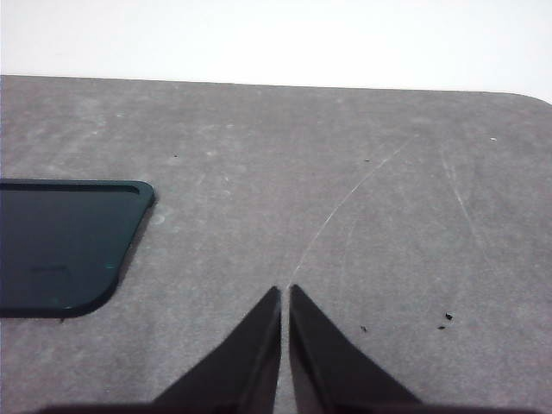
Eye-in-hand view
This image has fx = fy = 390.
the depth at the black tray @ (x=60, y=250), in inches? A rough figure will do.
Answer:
The black tray @ (x=60, y=250) sits about 12 in away.
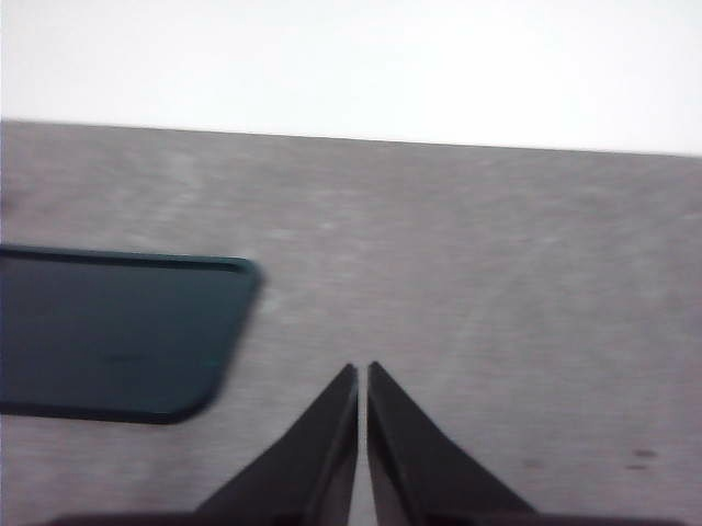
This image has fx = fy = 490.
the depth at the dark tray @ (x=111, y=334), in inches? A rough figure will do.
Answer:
The dark tray @ (x=111, y=334) sits about 13 in away.
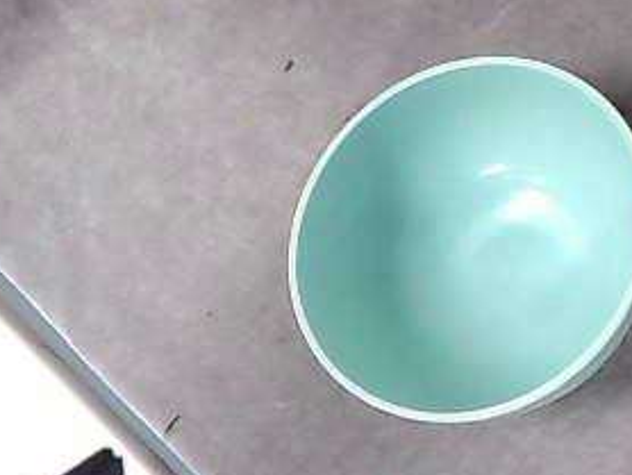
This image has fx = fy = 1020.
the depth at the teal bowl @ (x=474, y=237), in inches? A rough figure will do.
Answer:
The teal bowl @ (x=474, y=237) sits about 14 in away.
